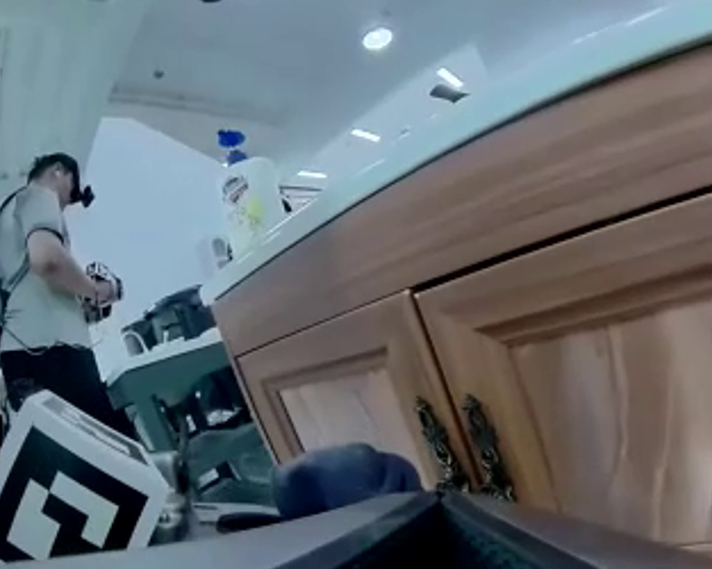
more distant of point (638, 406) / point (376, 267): point (376, 267)
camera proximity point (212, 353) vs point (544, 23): point (212, 353)
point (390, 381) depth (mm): 272
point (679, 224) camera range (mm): 124
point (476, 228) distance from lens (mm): 202
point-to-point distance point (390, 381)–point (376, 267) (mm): 93
